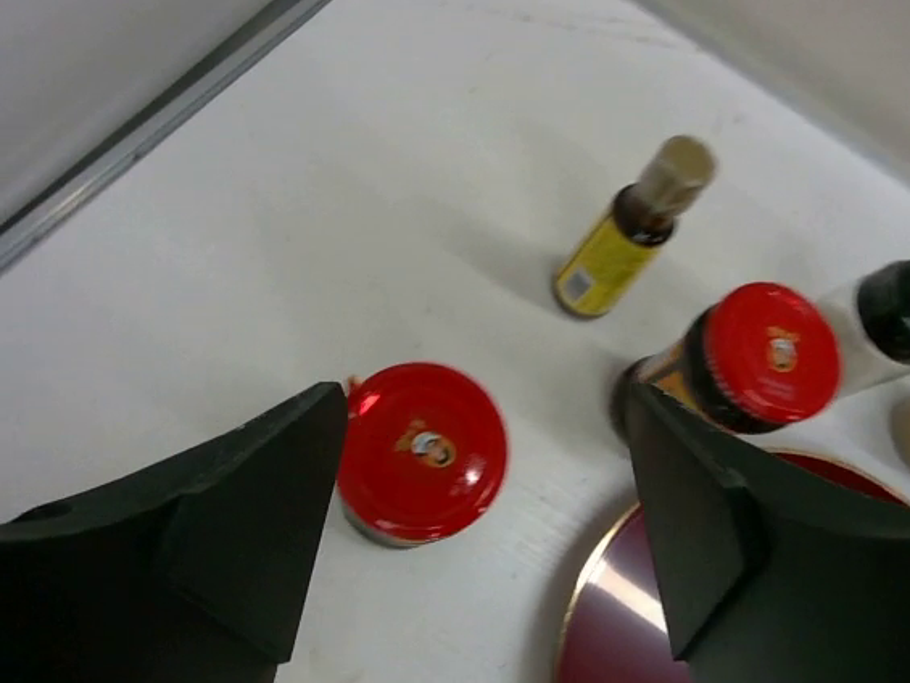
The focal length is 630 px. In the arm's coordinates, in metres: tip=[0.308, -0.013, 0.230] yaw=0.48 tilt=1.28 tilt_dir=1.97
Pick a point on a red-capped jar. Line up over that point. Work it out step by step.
Red-capped jar: pixel (424, 459)
Going straight down, the gripper lands at: (430, 462)
Error right in the picture ≈ -0.002 m
Error up in the picture ≈ 0.000 m
Picture right, in the arm's axes = (cos(yaw), sin(yaw)) = (cos(0.48), sin(0.48)) = (0.887, 0.462)
Picture up, in the arm's axes = (-sin(yaw), cos(yaw)) = (-0.462, 0.887)
Move = error right · picture right + error up · picture up = -0.002 · (0.887, 0.462) + 0.000 · (-0.462, 0.887) = (-0.002, -0.001) m
Goal = tip + move = (0.308, -0.013) + (-0.002, -0.001) = (0.306, -0.014) m
Distance to move = √((-0.002)² + (-0.001)²) = 0.002 m
Lined up before moving (within 0.02 m)? 0.002 < 0.02, so yes
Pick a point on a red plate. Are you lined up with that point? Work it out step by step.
Red plate: pixel (617, 661)
Going straight down, the gripper lands at: (430, 462)
Error right in the picture ≈ 0.125 m
Error up in the picture ≈ -0.081 m
Picture right, in the arm's axes = (cos(yaw), sin(yaw)) = (cos(0.48), sin(0.48)) = (0.887, 0.462)
Picture up, in the arm's axes = (-sin(yaw), cos(yaw)) = (-0.462, 0.887)
Move = error right · picture right + error up · picture up = 0.125 · (0.887, 0.462) + (-0.081) · (-0.462, 0.887) = (0.148, -0.014) m
Goal = tip + move = (0.308, -0.013) + (0.148, -0.014) = (0.456, -0.027) m
Distance to move = √(0.148² + (-0.014)²) = 0.149 m
Lined up (within 0.02 m)? 0.149 ≥ 0.02, so no
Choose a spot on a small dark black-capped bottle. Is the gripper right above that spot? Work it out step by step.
Small dark black-capped bottle: pixel (899, 319)
Going straight down, the gripper lands at: (430, 462)
Error right in the picture ≈ 0.251 m
Error up in the picture ≈ 0.088 m
Picture right, in the arm's axes = (cos(yaw), sin(yaw)) = (cos(0.48), sin(0.48)) = (0.887, 0.462)
Picture up, in the arm's axes = (-sin(yaw), cos(yaw)) = (-0.462, 0.887)
Move = error right · picture right + error up · picture up = 0.251 · (0.887, 0.462) + 0.088 · (-0.462, 0.887) = (0.182, 0.194) m
Goal = tip + move = (0.308, -0.013) + (0.182, 0.194) = (0.490, 0.181) m
Distance to move = √(0.182² + 0.194²) = 0.266 m
Lined up (within 0.02 m)? 0.266 ≥ 0.02, so no
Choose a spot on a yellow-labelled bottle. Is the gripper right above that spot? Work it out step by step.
Yellow-labelled bottle: pixel (632, 231)
Going straight down, the gripper lands at: (430, 462)
Error right in the picture ≈ 0.100 m
Error up in the picture ≈ 0.124 m
Picture right, in the arm's axes = (cos(yaw), sin(yaw)) = (cos(0.48), sin(0.48)) = (0.887, 0.462)
Picture up, in the arm's axes = (-sin(yaw), cos(yaw)) = (-0.462, 0.887)
Move = error right · picture right + error up · picture up = 0.100 · (0.887, 0.462) + 0.124 · (-0.462, 0.887) = (0.031, 0.156) m
Goal = tip + move = (0.308, -0.013) + (0.031, 0.156) = (0.339, 0.143) m
Distance to move = √(0.031² + 0.156²) = 0.159 m
Lined up (within 0.02 m)? 0.159 ≥ 0.02, so no
